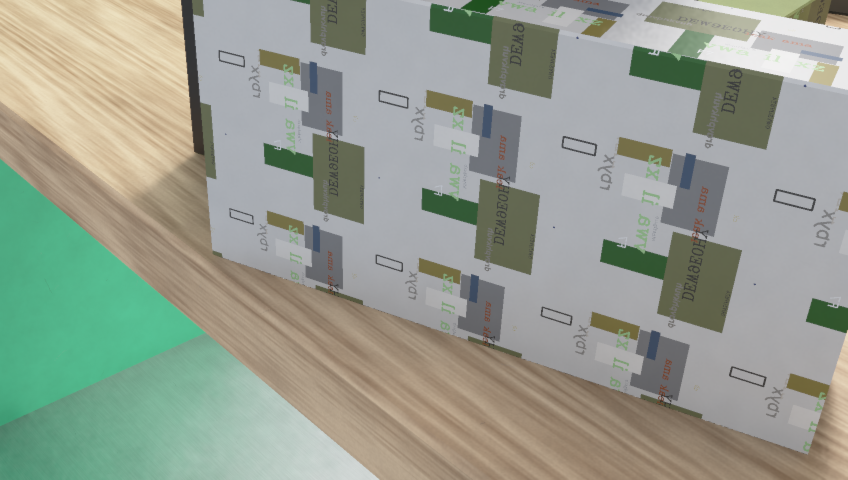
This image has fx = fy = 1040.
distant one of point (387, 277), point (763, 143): point (387, 277)
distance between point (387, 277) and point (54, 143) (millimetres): 162
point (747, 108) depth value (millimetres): 226
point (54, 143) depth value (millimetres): 386
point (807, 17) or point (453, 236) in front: point (453, 236)
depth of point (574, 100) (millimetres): 244
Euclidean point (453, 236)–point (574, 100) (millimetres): 55
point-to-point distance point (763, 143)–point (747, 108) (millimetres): 9
